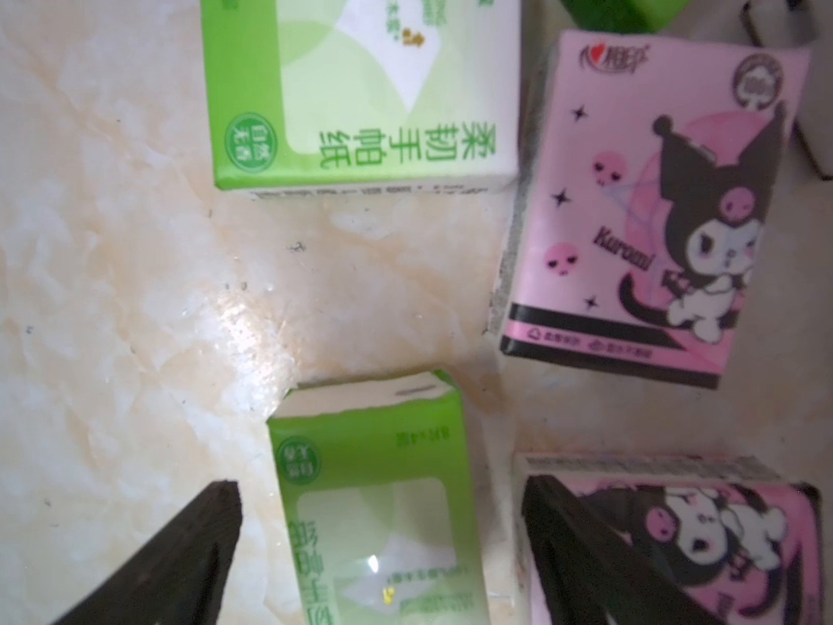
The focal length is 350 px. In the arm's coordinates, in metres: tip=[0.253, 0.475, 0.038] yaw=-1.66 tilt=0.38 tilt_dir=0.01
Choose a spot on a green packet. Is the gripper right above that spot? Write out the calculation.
Green packet: at (377, 520)
Spot straight below the gripper: (376, 509)
Gap right in the image: about 0.000 m
Gap up in the image: about 0.000 m
Image right, in the arm's axes = (cos(yaw), sin(yaw)) = (cos(-1.66), sin(-1.66)) = (-0.089, -0.996)
Image up, in the arm's axes = (-sin(yaw), cos(yaw)) = (0.996, -0.089)
Move = gap right * image right + gap up * image up = 0.000 * (-0.089, -0.996) + 0.000 * (0.996, -0.089) = (0.000, 0.000) m
Target = tip + move = (0.253, 0.475) + (0.000, 0.000) = (0.253, 0.475) m
Distance to move = sqrt(0.000^2 + 0.000^2) = 0.000 m
Lined up (within 0.02 m)? 0.000 < 0.02, so yes
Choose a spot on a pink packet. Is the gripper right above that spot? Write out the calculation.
Pink packet: at (684, 530)
Spot straight below the gripper: (376, 509)
Gap right in the image: about 0.082 m
Gap up in the image: about -0.004 m
Image right, in the arm's axes = (cos(yaw), sin(yaw)) = (cos(-1.66), sin(-1.66)) = (-0.089, -0.996)
Image up, in the arm's axes = (-sin(yaw), cos(yaw)) = (0.996, -0.089)
Move = gap right * image right + gap up * image up = 0.082 * (-0.089, -0.996) + (-0.004) * (0.996, -0.089) = (-0.011, -0.081) m
Target = tip + move = (0.253, 0.475) + (-0.011, -0.081) = (0.242, 0.394) m
Distance to move = sqrt((-0.011)^2 + (-0.081)^2) = 0.082 m
Lined up (within 0.02 m)? 0.082 >= 0.02, so no
